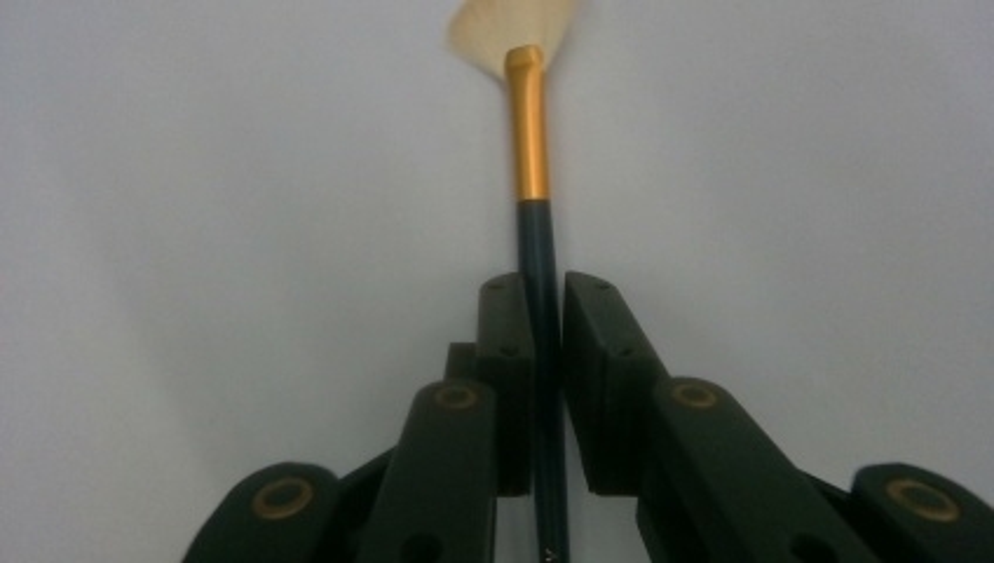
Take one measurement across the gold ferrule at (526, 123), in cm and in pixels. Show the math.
True span ≈ 3.2 cm
Opposite edges: (523, 48), (529, 198)
Span in pixels = √((529 − 523)² + (198 − 48)²) = 150 px
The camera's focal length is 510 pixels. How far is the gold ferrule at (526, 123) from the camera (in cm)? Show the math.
Distance from the camera = focal length × true span / span in pixels = 510 × 3.2 / 150 = 10.9 cm
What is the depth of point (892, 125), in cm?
11.4
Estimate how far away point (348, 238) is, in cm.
11.7
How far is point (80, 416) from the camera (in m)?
0.115
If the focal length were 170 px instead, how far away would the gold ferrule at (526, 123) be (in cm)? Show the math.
Distance from the camera = focal length × true span / span in pixels = 170 × 3.2 / 150 = 3.6 cm
